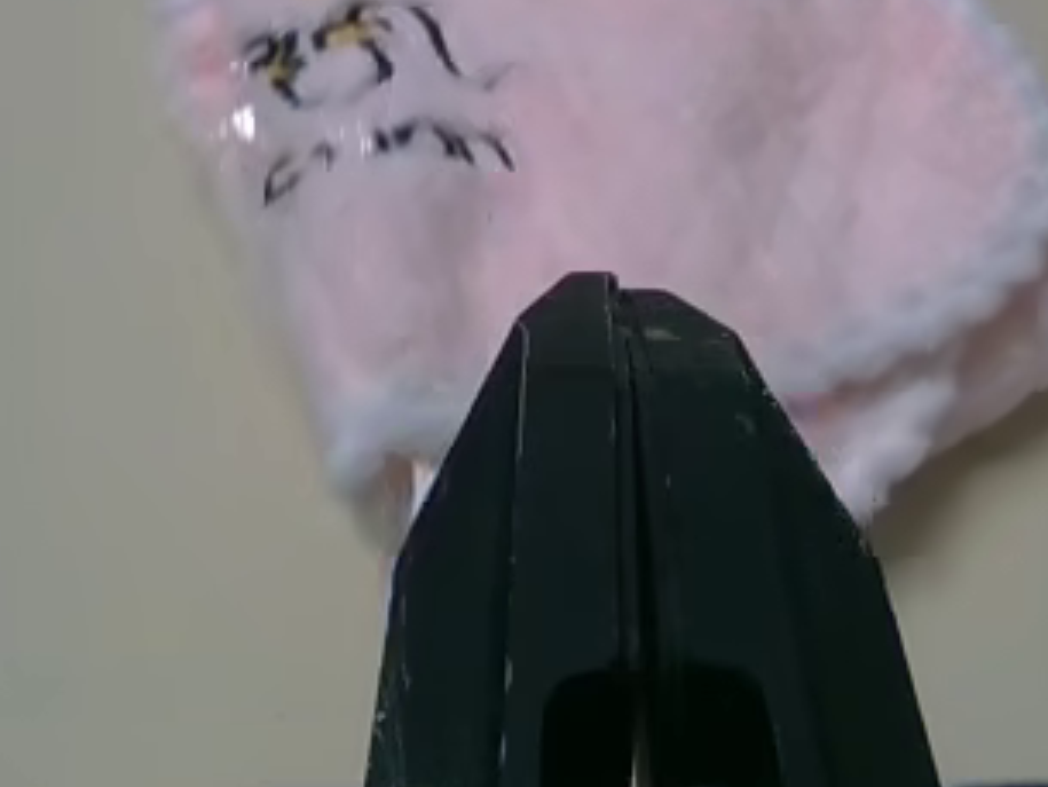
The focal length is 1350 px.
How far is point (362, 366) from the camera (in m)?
0.18
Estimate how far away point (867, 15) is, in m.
0.23
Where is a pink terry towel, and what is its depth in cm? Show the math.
Position in the image: (630, 29)
Edges: (243, 240), (1040, 87)
Apparent size = sqrt((1040 - 243)^2 + (240 - 87)^2) = 812 px
Physical size: about 12.9 cm
Distance = focal length * physical size / apparent size = 1350 * 12.9 / 812 = 21.4 cm
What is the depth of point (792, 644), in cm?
7.8
